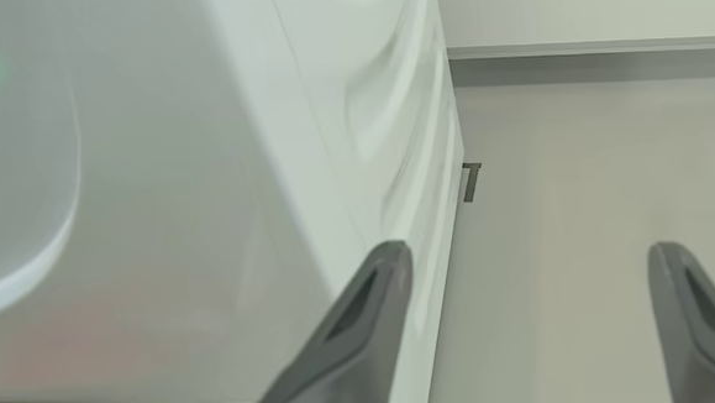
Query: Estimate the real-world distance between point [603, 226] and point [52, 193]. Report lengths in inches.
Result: 21.1 in
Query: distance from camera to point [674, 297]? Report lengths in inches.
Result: 3.5 in
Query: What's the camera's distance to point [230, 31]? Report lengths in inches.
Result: 10.5 in
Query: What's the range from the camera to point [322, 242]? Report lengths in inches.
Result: 13.4 in
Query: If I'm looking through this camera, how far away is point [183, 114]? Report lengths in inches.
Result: 11.4 in
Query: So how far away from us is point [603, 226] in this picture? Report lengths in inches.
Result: 26.2 in
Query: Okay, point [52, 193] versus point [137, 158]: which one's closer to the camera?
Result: Point [137, 158]
